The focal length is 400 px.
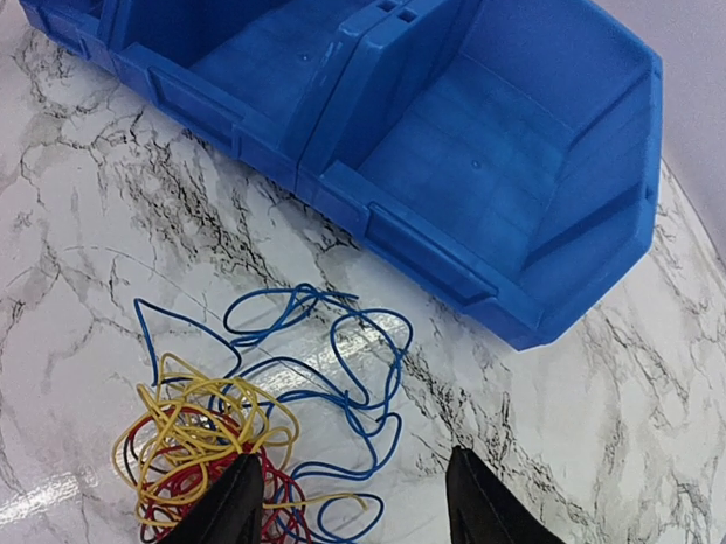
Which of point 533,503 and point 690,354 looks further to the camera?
point 690,354

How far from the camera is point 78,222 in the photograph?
8.07 inches

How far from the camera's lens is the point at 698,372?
27.0cm

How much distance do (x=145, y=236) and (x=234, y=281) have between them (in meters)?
0.062

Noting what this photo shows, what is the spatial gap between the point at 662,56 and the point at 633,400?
1.179ft

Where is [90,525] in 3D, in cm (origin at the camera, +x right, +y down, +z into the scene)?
(-14.6, 13.8, 15.2)

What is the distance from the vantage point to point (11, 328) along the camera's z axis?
0.573 ft

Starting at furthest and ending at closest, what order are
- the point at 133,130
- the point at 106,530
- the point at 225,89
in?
the point at 225,89 → the point at 133,130 → the point at 106,530

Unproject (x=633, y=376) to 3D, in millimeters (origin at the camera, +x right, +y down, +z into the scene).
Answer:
(205, 79, 252)

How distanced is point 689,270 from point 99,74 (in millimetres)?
551

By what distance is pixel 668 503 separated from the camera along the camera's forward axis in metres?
0.224

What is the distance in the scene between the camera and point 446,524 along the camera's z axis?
194mm

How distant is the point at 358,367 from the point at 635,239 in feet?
0.500

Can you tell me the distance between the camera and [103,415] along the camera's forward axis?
0.576ft

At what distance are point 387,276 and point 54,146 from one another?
0.817 ft

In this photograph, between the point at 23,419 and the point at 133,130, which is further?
the point at 133,130

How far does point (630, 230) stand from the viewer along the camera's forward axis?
14.9cm

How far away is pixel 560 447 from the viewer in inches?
8.77

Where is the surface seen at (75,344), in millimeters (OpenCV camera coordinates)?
(-161, 41, 183)

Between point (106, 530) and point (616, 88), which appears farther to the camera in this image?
point (616, 88)

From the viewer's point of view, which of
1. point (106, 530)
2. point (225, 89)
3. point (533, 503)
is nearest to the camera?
point (106, 530)

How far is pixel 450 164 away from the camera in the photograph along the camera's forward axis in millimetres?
269

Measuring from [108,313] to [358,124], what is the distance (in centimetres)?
16.9
